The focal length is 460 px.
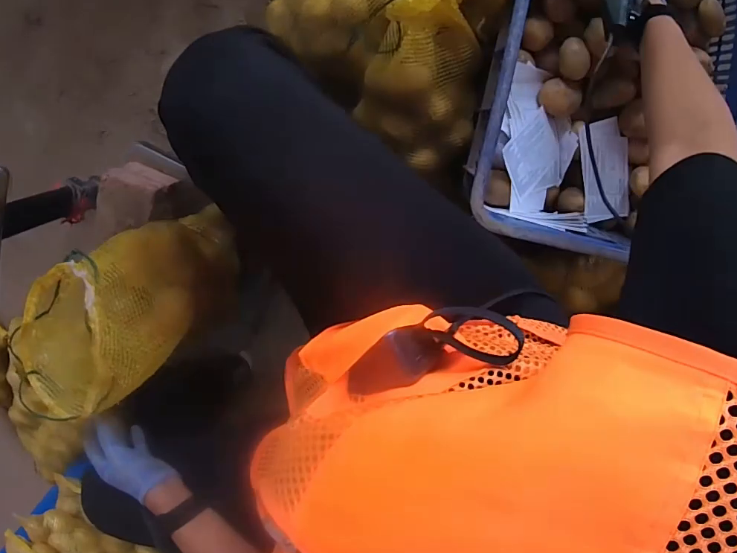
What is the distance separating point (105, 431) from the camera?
439 mm

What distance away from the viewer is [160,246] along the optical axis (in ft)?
1.727

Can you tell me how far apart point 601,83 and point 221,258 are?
599 mm

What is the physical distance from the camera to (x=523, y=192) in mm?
564

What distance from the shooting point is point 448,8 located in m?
0.483

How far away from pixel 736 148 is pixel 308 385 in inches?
17.01

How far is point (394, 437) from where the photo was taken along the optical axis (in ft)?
0.768

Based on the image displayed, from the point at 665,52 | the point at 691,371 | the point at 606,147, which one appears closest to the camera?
the point at 691,371

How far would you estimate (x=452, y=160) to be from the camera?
0.614 metres

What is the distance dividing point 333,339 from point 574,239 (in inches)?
12.79

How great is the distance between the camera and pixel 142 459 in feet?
1.479

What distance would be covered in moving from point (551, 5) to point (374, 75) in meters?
0.269

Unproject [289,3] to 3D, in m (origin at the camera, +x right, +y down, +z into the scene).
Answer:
(-0.127, -0.412, 0.603)

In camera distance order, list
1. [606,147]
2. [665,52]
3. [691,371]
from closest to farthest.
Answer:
[691,371] < [665,52] < [606,147]

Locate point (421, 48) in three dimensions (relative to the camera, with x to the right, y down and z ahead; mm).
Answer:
(63, -274, 503)

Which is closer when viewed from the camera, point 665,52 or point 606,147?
point 665,52

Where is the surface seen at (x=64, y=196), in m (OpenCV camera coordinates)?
(-0.554, -0.122, 0.687)

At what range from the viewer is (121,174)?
0.632 meters

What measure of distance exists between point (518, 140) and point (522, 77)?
0.301 ft

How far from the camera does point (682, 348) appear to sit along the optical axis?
5.43 inches

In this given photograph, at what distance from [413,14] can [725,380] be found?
1.613ft

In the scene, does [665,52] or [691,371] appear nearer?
[691,371]
